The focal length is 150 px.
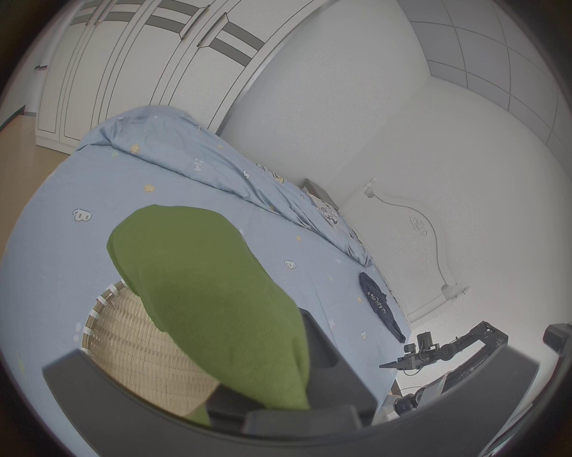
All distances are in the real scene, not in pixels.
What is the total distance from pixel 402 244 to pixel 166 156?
1.737 m

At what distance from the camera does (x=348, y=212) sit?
1735mm

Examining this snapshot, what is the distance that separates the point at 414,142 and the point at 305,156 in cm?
129.2

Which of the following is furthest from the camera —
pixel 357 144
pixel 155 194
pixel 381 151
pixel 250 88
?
pixel 357 144

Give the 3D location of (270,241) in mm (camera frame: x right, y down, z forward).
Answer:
(-56, 46, 575)

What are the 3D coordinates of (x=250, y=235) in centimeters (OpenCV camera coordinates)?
(-12.0, 2.2, 52.1)

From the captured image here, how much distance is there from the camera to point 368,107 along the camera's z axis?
4.587 feet

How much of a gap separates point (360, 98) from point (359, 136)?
482 mm

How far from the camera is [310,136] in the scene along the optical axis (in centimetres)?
155.0

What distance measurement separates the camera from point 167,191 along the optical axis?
395 millimetres

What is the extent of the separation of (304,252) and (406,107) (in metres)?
2.363

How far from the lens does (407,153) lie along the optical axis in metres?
1.324

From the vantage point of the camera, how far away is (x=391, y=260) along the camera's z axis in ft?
4.127

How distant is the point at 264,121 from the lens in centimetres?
130.5

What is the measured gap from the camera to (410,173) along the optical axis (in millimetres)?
1271

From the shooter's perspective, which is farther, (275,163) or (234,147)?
(275,163)

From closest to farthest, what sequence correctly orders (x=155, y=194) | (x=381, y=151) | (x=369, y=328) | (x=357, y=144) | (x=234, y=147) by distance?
1. (x=155, y=194)
2. (x=369, y=328)
3. (x=234, y=147)
4. (x=381, y=151)
5. (x=357, y=144)

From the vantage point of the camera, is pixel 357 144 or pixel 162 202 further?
pixel 357 144

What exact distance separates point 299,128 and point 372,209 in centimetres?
116.2

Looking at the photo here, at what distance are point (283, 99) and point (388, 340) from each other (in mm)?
1973

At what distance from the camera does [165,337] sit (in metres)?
0.182

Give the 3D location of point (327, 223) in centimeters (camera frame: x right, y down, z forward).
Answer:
(25.9, -3.2, 93.7)

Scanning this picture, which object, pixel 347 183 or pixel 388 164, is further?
pixel 347 183
